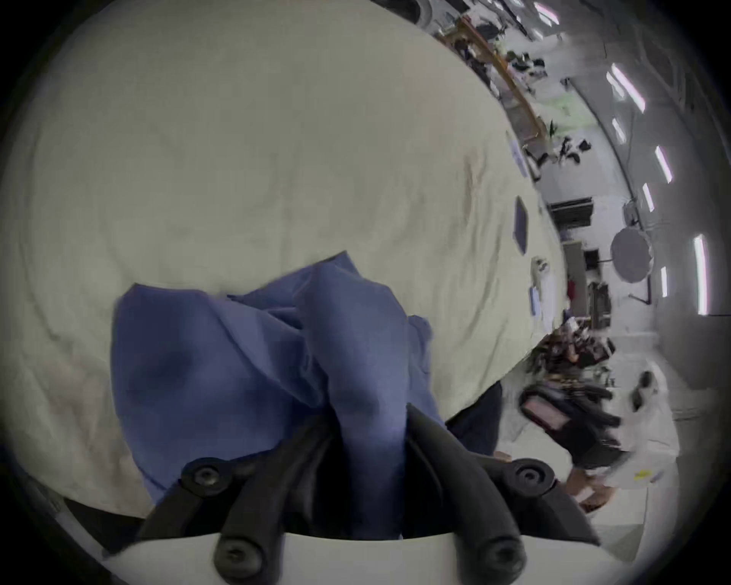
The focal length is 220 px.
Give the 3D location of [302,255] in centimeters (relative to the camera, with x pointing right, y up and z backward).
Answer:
(-4.7, 2.8, -15.6)

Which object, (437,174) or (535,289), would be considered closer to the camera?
(437,174)

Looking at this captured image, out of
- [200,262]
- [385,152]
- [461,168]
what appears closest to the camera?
[200,262]

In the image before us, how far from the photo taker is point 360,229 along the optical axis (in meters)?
0.186

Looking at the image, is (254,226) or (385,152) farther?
(385,152)

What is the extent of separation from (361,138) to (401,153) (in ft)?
0.188

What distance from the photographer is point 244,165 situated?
12.8cm

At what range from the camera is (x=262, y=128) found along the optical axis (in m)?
0.132

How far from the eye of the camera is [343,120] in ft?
0.586

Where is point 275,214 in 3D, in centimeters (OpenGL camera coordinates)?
(-6.6, 5.8, -14.4)

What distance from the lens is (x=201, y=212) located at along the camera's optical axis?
0.112 m

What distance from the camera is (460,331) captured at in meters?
0.270

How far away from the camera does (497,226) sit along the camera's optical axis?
1.199 feet

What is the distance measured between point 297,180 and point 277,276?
79mm

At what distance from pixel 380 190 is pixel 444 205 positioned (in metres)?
0.110

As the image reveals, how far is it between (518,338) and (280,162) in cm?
54.0

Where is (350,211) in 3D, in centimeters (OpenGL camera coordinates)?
(-1.4, 7.1, -18.1)

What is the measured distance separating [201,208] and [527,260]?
0.668 meters

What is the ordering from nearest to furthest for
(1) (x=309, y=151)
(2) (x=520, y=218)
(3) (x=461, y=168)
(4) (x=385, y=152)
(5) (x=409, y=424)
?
(5) (x=409, y=424), (1) (x=309, y=151), (4) (x=385, y=152), (3) (x=461, y=168), (2) (x=520, y=218)

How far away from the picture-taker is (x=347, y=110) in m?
0.181

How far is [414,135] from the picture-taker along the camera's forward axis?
0.241 meters

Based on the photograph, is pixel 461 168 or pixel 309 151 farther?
pixel 461 168

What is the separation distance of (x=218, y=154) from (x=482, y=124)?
0.647 meters
